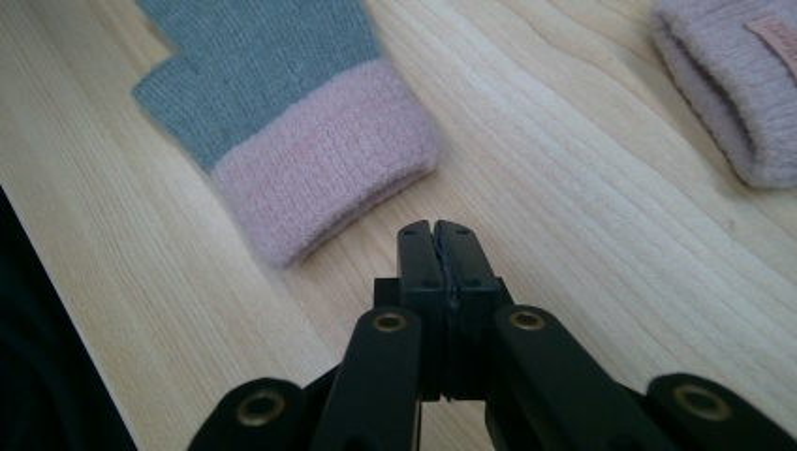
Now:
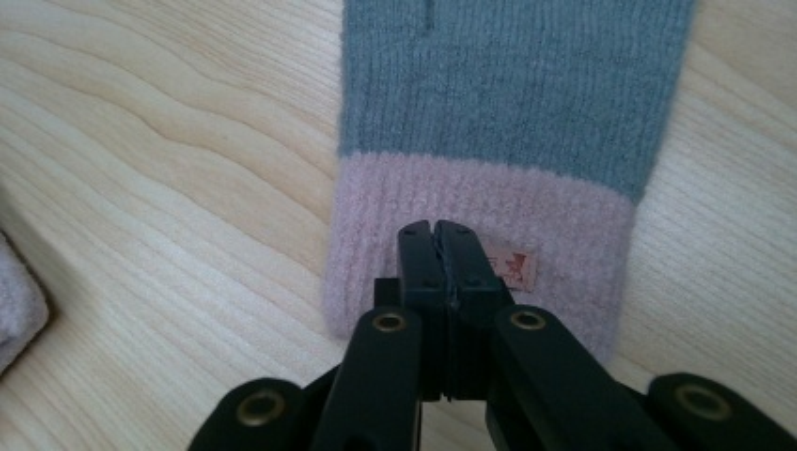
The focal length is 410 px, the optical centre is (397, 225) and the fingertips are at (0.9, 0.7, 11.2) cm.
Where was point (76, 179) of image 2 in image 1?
[459, 60]
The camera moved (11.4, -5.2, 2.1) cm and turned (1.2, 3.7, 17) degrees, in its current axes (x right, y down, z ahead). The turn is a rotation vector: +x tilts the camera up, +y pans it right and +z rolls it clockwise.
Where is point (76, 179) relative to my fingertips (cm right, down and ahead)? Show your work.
Match in image 1: (459, 60)
Lens distortion: small
Without the rotation = (459, 60) rotated by (-1.2, -3.7, -17) degrees = (383, 64)
Disparity in x = 383 − 76 = 307 px
Pixels from centre = 383 − 397 = -14 px
Depth = (focal length × move right − pixels from centre × move ahead) / disparity = (410 × 11.4 − (-14) × 2.1) / 307 = (4674 − (-29.4)) / 307 = 4703.4 / 307 = 15.3 cm
Right of the camera = (x − centre x) × depth / focal length = (76 − 397) × 15.3 / 410 = -12.0 cm
Down from the camera = (y − centre y) × depth / focal length = (179 − 225) × 15.3 / 410 = -1.7 cm
From the fingertips = (right, down, depth) − fingertips = (-12.0, -1.7, 15.3) − (0.9, 0.7, 11.2) = (-12.9, -2.4, 4.1) cm
If I closed now, would that point be between the fingertips? no
